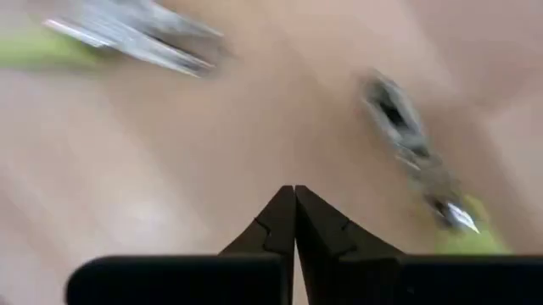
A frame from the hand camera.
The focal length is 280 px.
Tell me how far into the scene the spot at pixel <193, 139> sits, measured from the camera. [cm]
13.8 centimetres.
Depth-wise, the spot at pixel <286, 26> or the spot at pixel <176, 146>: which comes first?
The spot at pixel <286, 26>.
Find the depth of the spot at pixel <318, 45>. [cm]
11.8 centimetres.
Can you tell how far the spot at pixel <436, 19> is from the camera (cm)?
10.9 centimetres.
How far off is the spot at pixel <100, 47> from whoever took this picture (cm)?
13.3 centimetres.
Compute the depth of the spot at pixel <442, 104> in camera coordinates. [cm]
11.6 centimetres.
